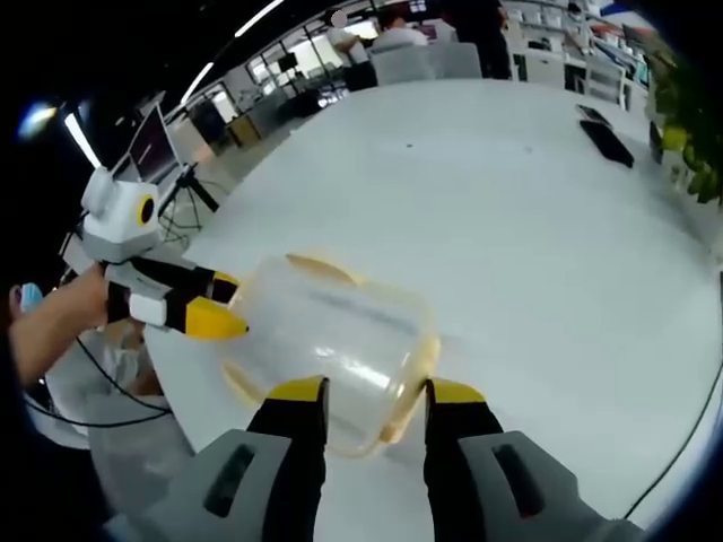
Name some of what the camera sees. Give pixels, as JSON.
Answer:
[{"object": "container", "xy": [334, 338]}]

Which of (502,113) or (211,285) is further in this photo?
(502,113)

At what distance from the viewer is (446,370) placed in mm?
175

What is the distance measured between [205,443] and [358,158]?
517 millimetres

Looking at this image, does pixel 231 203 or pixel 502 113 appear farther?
pixel 231 203

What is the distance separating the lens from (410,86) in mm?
663

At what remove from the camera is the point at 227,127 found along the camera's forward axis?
350.5 cm

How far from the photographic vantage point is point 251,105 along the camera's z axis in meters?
3.649

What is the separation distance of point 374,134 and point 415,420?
51.0 centimetres

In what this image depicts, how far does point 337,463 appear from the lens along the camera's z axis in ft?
0.515

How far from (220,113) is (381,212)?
5762 millimetres

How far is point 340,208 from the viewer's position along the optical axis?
1.095ft

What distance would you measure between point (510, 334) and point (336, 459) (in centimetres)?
18.2

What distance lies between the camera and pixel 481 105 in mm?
419

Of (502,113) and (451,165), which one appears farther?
(502,113)

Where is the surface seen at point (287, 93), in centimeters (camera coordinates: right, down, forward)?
(-169.3, -371.2, 362.0)

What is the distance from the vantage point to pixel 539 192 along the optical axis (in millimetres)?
235

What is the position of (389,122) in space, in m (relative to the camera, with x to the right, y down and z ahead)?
(0.043, -0.356, 0.476)
